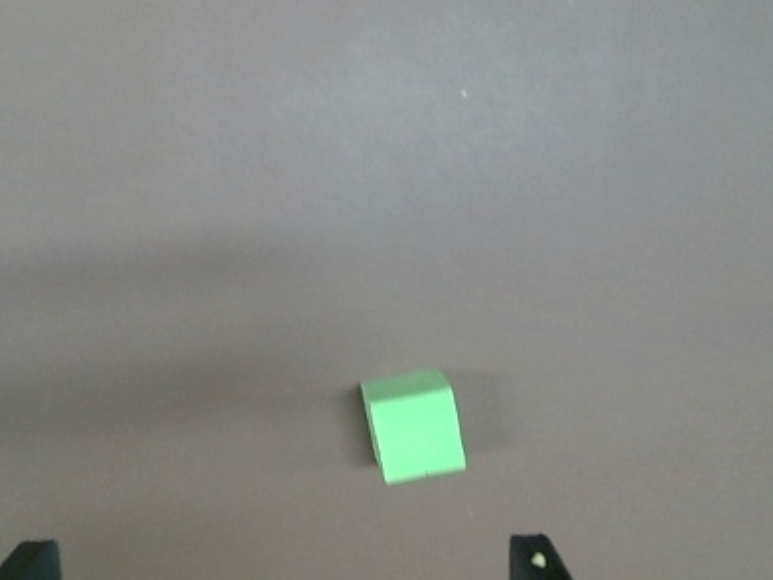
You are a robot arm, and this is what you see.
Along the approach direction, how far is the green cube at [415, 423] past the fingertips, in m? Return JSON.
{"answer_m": 0.364}
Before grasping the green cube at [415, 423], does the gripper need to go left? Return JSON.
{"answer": false}
